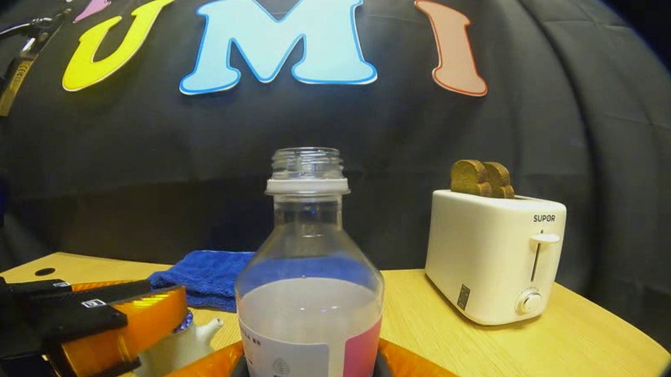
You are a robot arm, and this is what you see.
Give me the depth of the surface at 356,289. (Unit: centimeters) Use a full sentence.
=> The estimated depth of the surface at 356,289 from the camera is 8.7 cm.
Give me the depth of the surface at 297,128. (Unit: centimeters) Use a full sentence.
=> The estimated depth of the surface at 297,128 from the camera is 43.4 cm.
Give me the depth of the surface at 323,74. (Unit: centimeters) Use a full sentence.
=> The estimated depth of the surface at 323,74 from the camera is 43.6 cm.
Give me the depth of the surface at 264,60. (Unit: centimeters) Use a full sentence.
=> The estimated depth of the surface at 264,60 from the camera is 42.2 cm.
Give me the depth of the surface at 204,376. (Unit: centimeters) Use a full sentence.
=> The estimated depth of the surface at 204,376 from the camera is 7.7 cm.
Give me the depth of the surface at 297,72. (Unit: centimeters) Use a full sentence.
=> The estimated depth of the surface at 297,72 from the camera is 43.0 cm.
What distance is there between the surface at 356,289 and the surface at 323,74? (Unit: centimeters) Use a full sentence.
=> The direct distance between the surface at 356,289 and the surface at 323,74 works out to 44.0 cm.
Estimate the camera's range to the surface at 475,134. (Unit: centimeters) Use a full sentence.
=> The z-distance from the camera to the surface at 475,134 is 48.2 cm.
